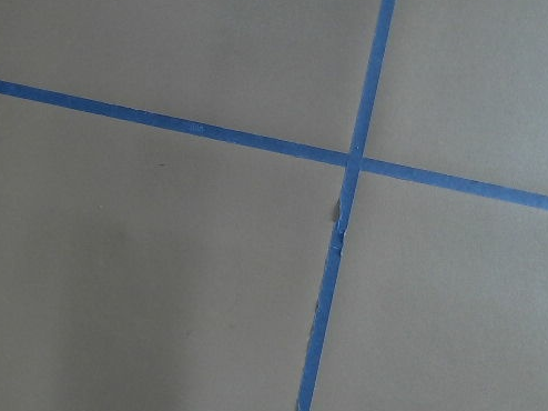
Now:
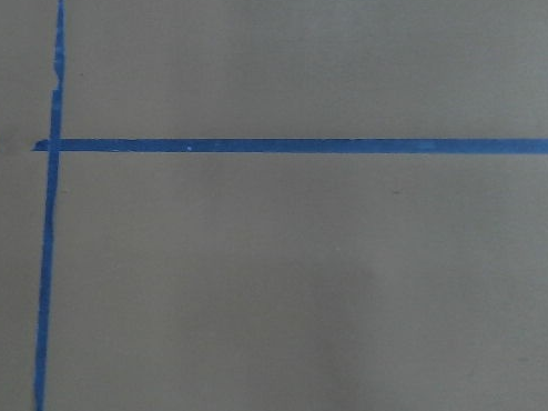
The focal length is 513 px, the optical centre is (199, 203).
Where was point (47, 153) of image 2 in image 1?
out of view
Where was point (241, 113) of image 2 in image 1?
[39, 63]
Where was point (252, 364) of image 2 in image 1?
[1, 301]
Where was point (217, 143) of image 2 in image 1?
[12, 87]
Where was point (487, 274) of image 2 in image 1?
[221, 250]
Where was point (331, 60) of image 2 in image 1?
[131, 32]
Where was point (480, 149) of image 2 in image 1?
[239, 140]
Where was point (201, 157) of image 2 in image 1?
out of view
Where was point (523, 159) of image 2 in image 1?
[271, 156]
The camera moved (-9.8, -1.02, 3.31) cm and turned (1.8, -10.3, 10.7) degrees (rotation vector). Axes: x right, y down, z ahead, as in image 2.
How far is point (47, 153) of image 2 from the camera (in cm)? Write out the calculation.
In image 1: out of view, so can't triangulate
Depth by eye ≈ 41.5 cm
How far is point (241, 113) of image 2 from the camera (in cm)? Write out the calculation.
In image 1: (39, 63)
Lens distortion: small
With the camera's turn undone = (39, 63) rotated by (-1.8, 10.3, -10.7) degrees = (116, 108)
Parallax in x = 116 - 241 = -125 px
Pixels from centre = 116 - 199 = -83 px
Depth = (focal length * move right - pixels from centre * move ahead) / parallax = (513 * (-9.8) - (-83) * 3.31) / (-125) = (-5027.4 - (-274.73)) / (-125) = -4752.67 / (-125) = 38.0 cm
